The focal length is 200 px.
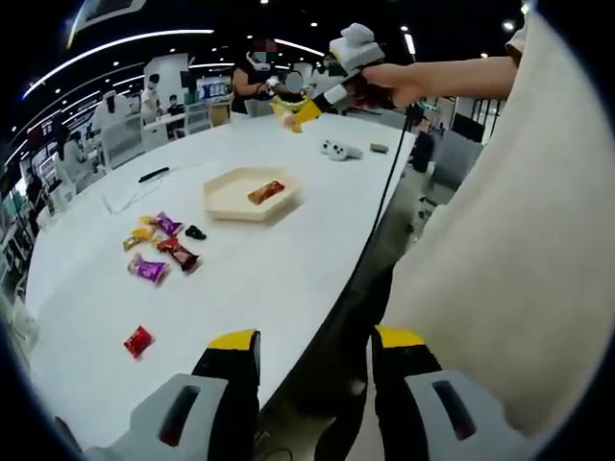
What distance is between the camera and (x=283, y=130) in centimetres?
98.5

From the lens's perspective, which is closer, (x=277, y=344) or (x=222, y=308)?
(x=277, y=344)

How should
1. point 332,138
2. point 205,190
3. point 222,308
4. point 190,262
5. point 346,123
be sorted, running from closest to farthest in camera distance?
point 222,308 → point 190,262 → point 205,190 → point 332,138 → point 346,123

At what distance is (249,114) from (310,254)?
5.061ft

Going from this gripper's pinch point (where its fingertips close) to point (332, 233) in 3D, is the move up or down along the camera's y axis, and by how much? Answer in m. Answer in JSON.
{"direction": "up", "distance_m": 0.053}

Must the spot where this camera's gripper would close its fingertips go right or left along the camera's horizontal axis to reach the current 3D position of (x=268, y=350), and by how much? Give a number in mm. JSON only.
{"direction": "left", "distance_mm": 45}

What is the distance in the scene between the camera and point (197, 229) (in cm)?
32.8

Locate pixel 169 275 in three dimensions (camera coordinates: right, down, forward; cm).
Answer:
(-21.9, 6.2, 25.5)

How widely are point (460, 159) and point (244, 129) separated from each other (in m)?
1.61

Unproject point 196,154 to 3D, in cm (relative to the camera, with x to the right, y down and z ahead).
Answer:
(-45.8, -32.2, 67.2)

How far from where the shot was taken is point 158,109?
96.95 inches

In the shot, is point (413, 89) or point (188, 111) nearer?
point (413, 89)

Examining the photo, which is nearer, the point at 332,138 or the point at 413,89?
the point at 413,89

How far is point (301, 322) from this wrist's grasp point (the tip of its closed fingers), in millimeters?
118

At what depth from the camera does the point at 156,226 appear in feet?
1.06

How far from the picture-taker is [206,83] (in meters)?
3.33

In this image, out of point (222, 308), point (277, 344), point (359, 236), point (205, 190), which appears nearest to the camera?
point (277, 344)

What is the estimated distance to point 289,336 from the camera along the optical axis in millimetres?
212

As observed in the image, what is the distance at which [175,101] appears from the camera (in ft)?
8.64

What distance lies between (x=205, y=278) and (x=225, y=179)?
28.0 centimetres

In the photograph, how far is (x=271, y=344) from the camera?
20.3cm

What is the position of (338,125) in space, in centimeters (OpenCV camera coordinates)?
(17.8, -73.2, 121.5)

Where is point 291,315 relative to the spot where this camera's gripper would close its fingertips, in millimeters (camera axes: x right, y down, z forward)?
(-22, 47, 110)

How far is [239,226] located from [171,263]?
0.14m

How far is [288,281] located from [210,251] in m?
0.14

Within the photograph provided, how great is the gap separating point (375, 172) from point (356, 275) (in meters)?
0.42

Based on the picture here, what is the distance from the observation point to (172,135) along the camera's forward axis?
2.22m
